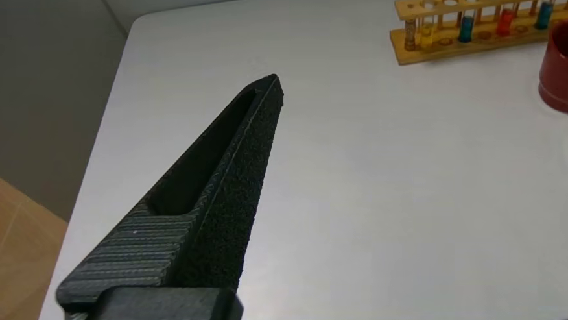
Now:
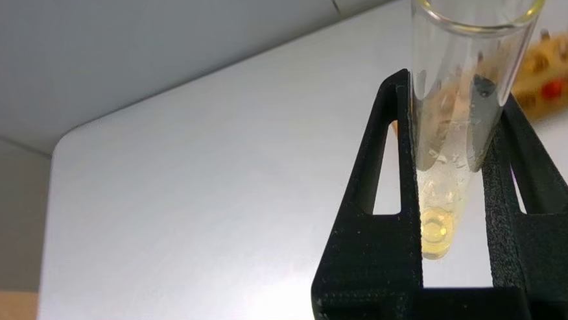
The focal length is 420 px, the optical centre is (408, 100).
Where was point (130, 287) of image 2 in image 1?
[176, 107]
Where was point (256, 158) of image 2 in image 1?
[287, 47]
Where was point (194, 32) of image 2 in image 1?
out of view
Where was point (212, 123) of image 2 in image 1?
[257, 24]
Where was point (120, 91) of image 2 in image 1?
out of view
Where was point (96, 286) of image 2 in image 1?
[149, 104]
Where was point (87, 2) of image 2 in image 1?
out of view
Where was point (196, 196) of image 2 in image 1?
[237, 62]
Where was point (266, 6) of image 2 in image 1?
out of view
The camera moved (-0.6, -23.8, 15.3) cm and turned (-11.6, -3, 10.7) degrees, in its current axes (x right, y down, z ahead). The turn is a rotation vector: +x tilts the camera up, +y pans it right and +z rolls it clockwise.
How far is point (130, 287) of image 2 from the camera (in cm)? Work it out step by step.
Same point in image 1: (176, 107)
Lens distortion: small
Without the rotation = (176, 107) rotated by (11.6, 3, -10.7) degrees = (200, 63)
Parallax in y = 63 - 287 = -224 px
Pixels from centre = 63 - 100 = -37 px
Depth = (focal length * move down - pixels from centre * move ahead) / parallax = (420 * (-23.8) - (-37) * 15.3) / (-224) = (-9996 - (-566.1)) / (-224) = -9429.9 / (-224) = 42.1 cm
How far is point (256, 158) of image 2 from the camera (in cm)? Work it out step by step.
Same point in image 1: (287, 47)
Lens distortion: small
Without the rotation = (287, 47) rotated by (11.6, 3, -10.7) degrees = (290, -18)
Parallax in y = -18 - 158 = -176 px
Pixels from centre = -18 - 100 = -118 px
Depth = (focal length * move down - pixels from centre * move ahead) / parallax = (420 * (-23.8) - (-118) * 15.3) / (-176) = (-9996 - (-1805.4)) / (-176) = -8190.6 / (-176) = 46.5 cm
